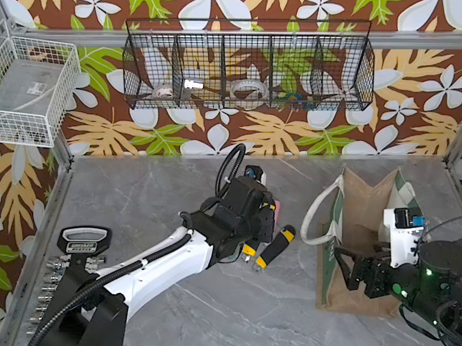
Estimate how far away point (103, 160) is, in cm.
124.7
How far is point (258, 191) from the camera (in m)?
0.677
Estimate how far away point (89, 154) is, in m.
1.256
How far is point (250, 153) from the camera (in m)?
1.261
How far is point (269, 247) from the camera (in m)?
1.022
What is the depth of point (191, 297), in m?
0.945
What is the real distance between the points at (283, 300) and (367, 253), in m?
0.369
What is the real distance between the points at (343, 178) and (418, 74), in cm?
39.2
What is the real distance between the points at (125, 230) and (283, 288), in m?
0.439
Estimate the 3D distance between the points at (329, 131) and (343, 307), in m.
0.522
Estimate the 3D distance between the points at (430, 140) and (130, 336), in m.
1.006
